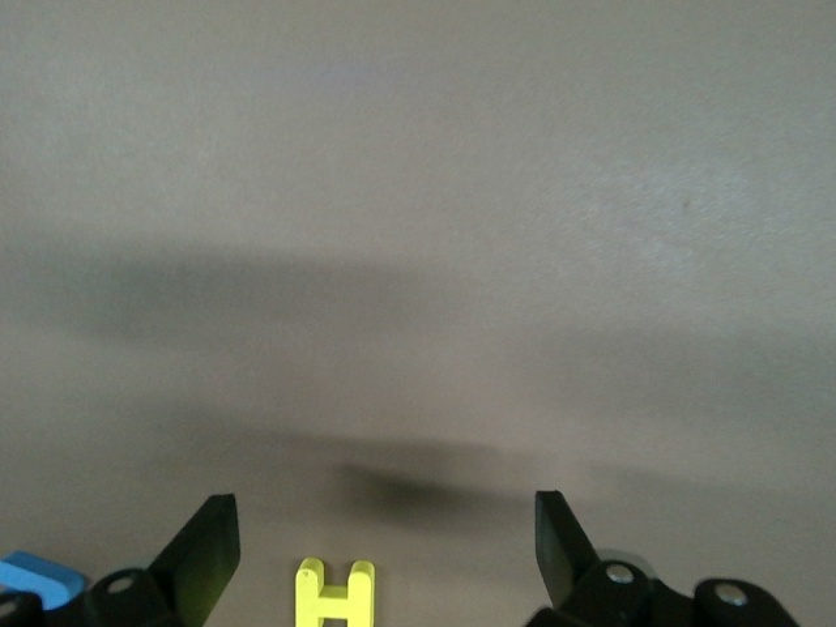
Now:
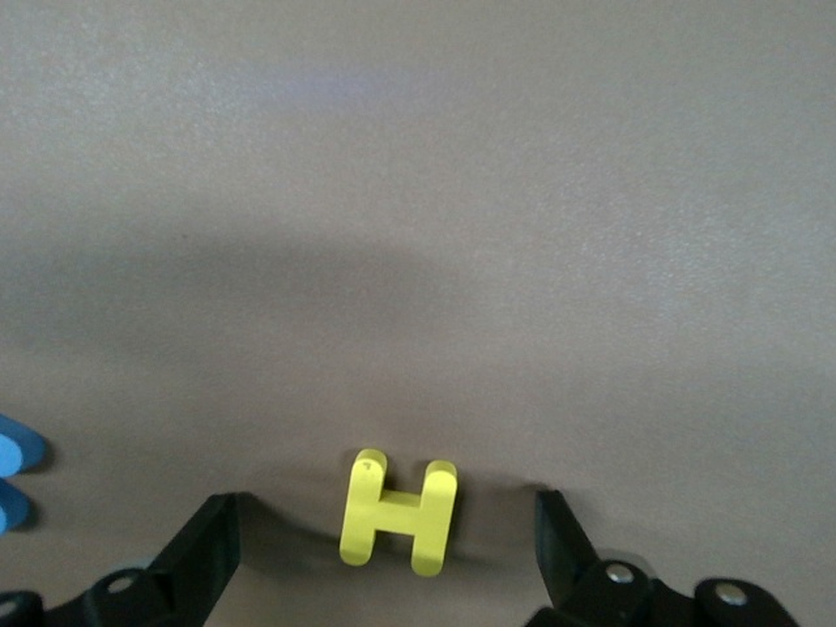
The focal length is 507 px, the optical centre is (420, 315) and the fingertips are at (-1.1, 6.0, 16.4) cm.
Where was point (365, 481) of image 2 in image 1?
[306, 585]
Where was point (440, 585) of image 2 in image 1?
out of view
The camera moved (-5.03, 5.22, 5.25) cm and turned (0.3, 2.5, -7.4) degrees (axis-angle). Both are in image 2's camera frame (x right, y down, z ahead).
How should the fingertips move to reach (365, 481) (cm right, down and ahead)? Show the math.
Match in image 1: (306, 585)
Lens distortion: small
Without the rotation = (306, 585) rotated by (-0.3, -2.5, 7.4) degrees = (248, 573)
Shift in x = 248 - 365 = -117 px
Pixels from centre = 248 - 420 = -172 px
Depth = (focal length * move right - pixels from centre * move ahead) / shift = (507 * (-5.03) - (-172) * 5.25) / (-117) = (-2550.21 - (-903)) / (-117) = -1647.21 / (-117) = 14.1 cm
Right of the camera = (x - centre x) * depth / focal length = (365 - 420) * 14.1 / 507 = -1.5 cm
Down from the camera = (y - centre y) * depth / focal length = (481 - 315) * 14.1 / 507 = 4.6 cm
Offset = (right, down, depth) - fingertips = (-1.5, 4.6, 14.1) - (-1.1, 6.0, 16.4) = (-0.4, -1.4, -2.3) cm
Is that point where the fingertips would close? maybe
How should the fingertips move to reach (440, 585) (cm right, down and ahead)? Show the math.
Match in image 1: out of view, so can't triangulate
Depth by eye ~ 14.9 cm
Right of the camera = (x - centre x) * depth / focal length = (440 - 420) * 14.9 / 507 = 0.6 cm
Down from the camera = (y - centre y) * depth / focal length = (585 - 315) * 14.9 / 507 = 7.9 cm
Offset = (right, down, depth) - fingertips = (0.6, 7.9, 14.9) - (-1.1, 6.0, 16.4) = (1.7, 1.9, -1.5) cm
Is that point where the fingertips would close? no
